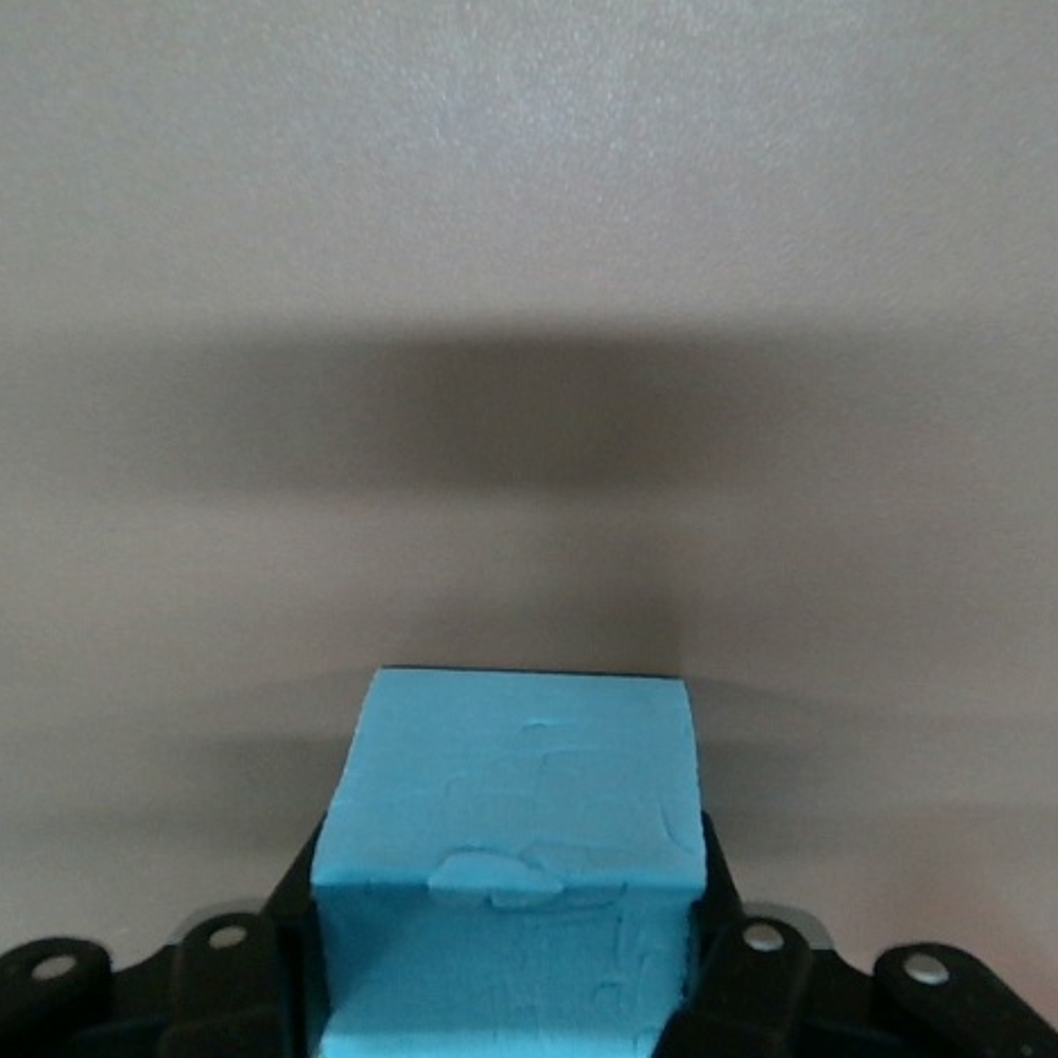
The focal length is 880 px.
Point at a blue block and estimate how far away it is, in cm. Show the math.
Position in the image: (512, 848)
Opposite edges: (313, 863), (704, 863)
Apparent size = 704 - 313 = 391 px
Actual size ~ 5.6 cm
Distance from the camera = focal length * actual size / apparent size = 880 * 5.6 / 391 = 12.6 cm
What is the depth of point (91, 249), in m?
0.150
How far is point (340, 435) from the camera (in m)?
0.161
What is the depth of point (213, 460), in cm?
16.3
